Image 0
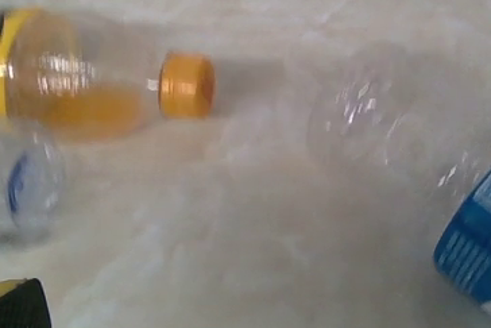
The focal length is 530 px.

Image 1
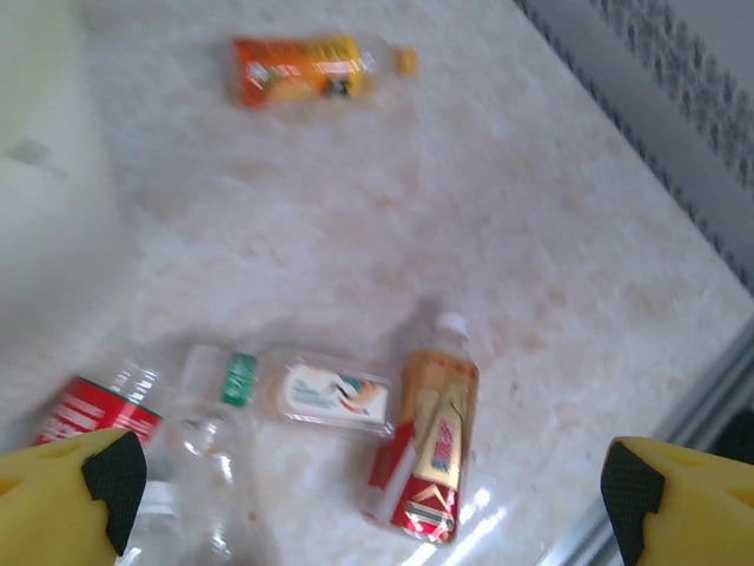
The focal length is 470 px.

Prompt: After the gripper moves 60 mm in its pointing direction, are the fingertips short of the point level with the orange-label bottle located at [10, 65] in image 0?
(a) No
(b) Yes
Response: (b)

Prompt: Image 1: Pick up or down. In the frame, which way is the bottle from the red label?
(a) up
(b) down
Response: (a)

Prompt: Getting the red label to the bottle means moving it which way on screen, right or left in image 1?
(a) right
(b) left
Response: (a)

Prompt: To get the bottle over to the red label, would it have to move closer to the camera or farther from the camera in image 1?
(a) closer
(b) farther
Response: (a)

